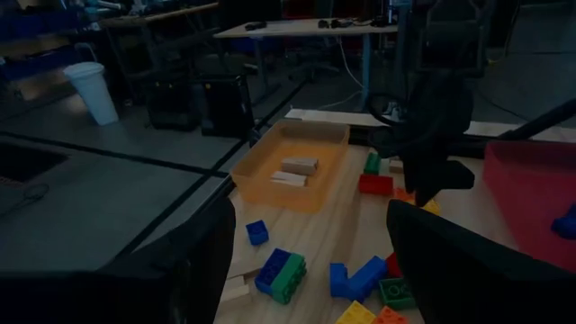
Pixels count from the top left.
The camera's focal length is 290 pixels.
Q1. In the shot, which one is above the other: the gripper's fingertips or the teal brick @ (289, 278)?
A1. the gripper's fingertips

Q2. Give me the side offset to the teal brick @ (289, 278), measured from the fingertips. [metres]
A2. left: 0.012 metres

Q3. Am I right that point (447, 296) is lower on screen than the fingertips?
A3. yes

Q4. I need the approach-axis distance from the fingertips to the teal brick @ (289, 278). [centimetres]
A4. 22.2 centimetres

